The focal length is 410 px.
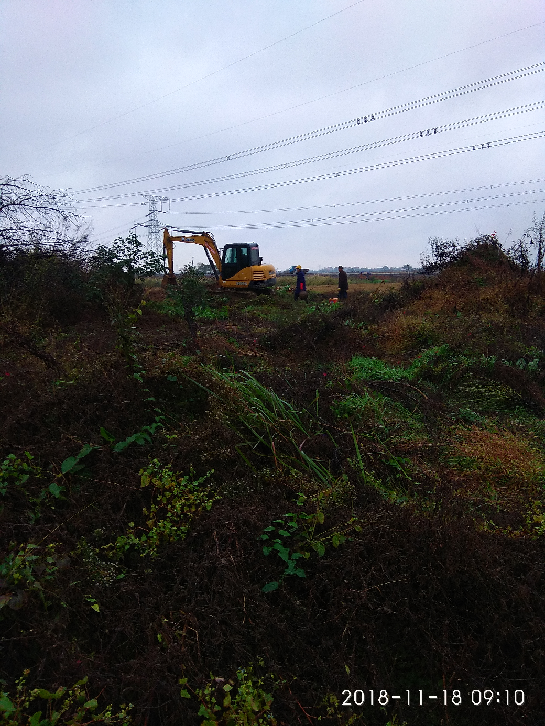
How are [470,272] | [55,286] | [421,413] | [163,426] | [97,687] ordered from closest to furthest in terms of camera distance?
[97,687]
[163,426]
[421,413]
[55,286]
[470,272]

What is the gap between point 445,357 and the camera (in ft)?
20.3

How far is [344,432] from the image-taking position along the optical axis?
3559mm

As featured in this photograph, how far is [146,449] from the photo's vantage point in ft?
10.5

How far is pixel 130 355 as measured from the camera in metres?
3.80

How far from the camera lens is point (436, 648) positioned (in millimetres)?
1994

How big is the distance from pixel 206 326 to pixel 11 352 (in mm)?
3230

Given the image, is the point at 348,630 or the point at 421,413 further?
the point at 421,413

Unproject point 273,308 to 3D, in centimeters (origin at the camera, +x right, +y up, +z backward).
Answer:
(3, 178, -1323)

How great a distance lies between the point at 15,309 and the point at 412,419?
26.6 feet

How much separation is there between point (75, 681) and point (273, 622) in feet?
3.09

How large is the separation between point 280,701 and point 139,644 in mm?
747

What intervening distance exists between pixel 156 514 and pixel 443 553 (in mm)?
1795

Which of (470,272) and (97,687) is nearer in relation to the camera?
(97,687)

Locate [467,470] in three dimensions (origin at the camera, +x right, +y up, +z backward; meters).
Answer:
(1.63, -0.90, -3.41)

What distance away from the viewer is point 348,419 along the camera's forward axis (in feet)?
12.8

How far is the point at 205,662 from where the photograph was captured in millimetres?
1962

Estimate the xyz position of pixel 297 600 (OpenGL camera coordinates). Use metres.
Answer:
(0.13, -1.27, -2.18)

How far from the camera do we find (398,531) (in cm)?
247

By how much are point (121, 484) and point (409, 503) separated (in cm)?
201

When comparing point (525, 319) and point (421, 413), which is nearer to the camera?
point (421, 413)

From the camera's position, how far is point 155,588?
2.29 metres

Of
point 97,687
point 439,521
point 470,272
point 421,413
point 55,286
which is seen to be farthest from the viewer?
point 470,272
